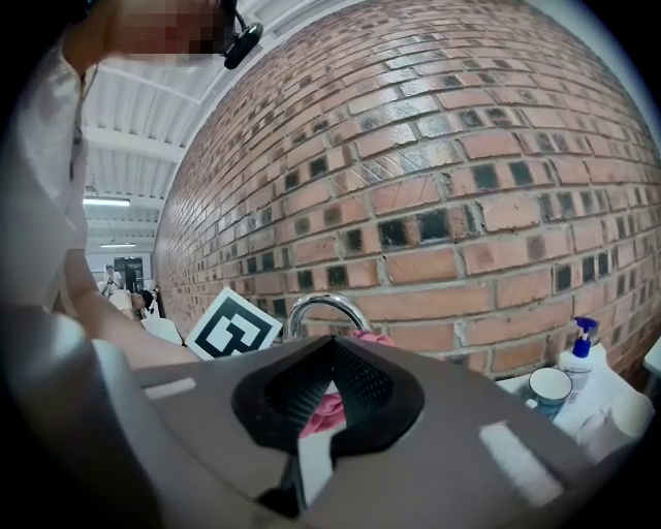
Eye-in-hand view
Tell me the distance from the camera to the point at (x=284, y=230).
=> 35.6 cm.
Which has more distance from the camera: the point at (x=389, y=358) or the faucet at pixel (x=326, y=299)?
=> The faucet at pixel (x=326, y=299).
How far does the camera sit from the point at (x=351, y=252)?
=> 27.9 cm.
